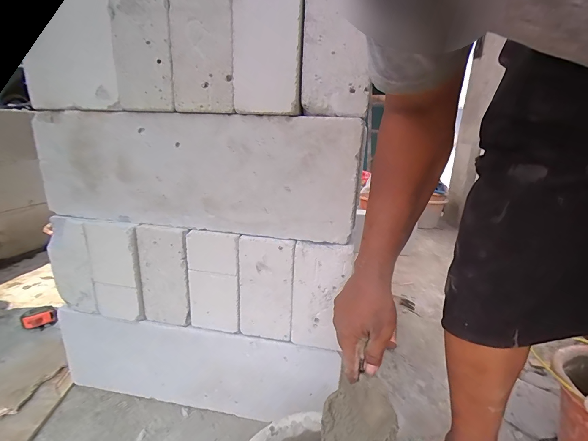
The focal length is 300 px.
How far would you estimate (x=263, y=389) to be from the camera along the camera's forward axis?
0.591m

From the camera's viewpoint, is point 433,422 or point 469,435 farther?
point 433,422

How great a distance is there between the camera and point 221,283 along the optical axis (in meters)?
0.559

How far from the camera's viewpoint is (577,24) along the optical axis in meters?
0.170

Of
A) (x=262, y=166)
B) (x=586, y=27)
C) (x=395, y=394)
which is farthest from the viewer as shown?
(x=395, y=394)

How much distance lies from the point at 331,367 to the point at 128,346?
43.3 centimetres

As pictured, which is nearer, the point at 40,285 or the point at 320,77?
the point at 320,77

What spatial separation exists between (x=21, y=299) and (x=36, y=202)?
26.13 inches

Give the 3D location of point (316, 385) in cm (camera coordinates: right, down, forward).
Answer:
(4.2, 30.7, 56.6)

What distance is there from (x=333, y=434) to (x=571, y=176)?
15.95 inches

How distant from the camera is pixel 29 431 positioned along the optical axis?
0.585 meters

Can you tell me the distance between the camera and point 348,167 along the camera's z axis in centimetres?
46.4

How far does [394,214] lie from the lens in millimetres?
396

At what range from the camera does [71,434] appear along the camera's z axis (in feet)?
1.959

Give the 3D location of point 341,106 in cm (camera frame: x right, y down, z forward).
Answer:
(7.1, -16.9, 45.1)

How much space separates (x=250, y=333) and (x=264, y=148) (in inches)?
13.48

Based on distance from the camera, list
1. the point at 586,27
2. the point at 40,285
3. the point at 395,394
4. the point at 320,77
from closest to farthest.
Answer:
the point at 586,27, the point at 320,77, the point at 395,394, the point at 40,285

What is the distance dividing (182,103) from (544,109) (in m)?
0.489

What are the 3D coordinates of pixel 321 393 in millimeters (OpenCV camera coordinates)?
(51, 322, 565)

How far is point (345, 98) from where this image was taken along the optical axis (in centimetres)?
44.8

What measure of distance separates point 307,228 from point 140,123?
329 millimetres

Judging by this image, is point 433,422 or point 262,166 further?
point 433,422

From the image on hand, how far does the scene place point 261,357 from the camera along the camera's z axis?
22.89 inches
